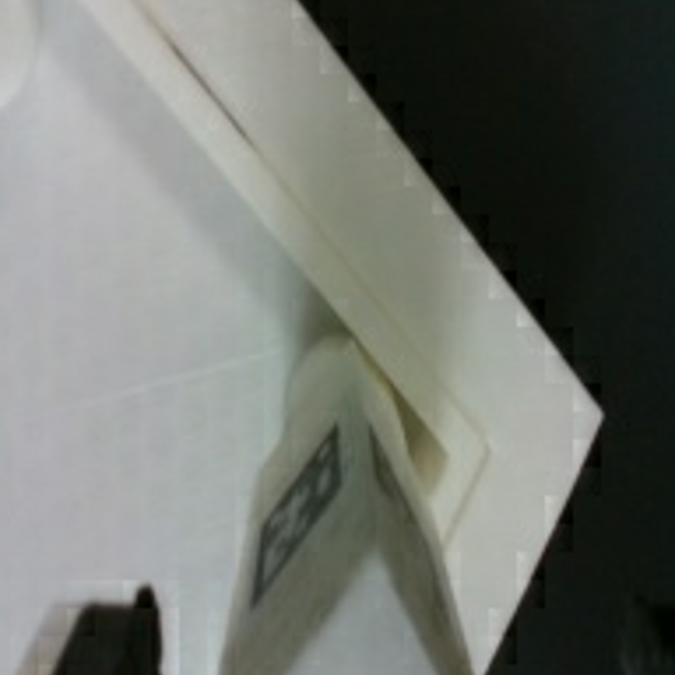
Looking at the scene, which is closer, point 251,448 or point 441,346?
point 441,346

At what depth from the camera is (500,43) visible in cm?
14.9

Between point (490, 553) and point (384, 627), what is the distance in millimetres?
74

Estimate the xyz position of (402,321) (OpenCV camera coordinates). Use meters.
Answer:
(0.015, -0.002, 0.130)

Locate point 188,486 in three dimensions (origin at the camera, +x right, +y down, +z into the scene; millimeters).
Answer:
(-43, 24, 160)

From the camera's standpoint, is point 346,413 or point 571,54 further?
point 571,54

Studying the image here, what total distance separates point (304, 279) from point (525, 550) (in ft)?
0.23

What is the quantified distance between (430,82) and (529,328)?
47 mm

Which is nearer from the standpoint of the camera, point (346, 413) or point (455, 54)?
point (346, 413)

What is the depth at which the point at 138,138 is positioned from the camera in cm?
14.8

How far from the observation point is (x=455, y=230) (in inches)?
5.01

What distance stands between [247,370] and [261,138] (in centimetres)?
4.5

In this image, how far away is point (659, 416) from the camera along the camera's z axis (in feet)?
0.53

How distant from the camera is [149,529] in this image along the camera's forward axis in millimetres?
161

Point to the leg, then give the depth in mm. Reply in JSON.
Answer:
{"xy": [335, 525], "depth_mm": 84}

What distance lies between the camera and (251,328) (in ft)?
0.51

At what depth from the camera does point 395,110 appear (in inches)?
5.91

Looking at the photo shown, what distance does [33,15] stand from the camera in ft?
0.46
